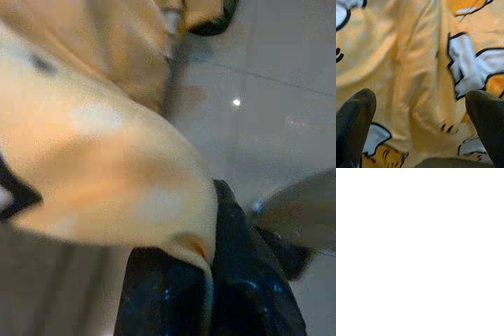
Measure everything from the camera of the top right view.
How far away from the viewer does point x=413, y=28 sit? Tell me briefly.
About 9.2 inches from the camera.
depth of point x=365, y=93
Tell me briefly.
Its depth is about 3.5 inches.
Let me know the depth of point x=431, y=46. Tell me briefly.
Close to 9.3 inches.
For this image, determine the depth of point x=392, y=116. Tell me briefly.
Estimated at 10.3 inches.
Along the viewing direction, how far away is point x=388, y=47? Tell me briefly.
9.2 inches.
distance from camera to point x=416, y=87? Tell me briefly.
Point x=416, y=87 sits about 9.5 inches away.
In this picture, how far from the camera is point x=375, y=13? Tell me briefly.
The camera is 9.1 inches from point x=375, y=13.
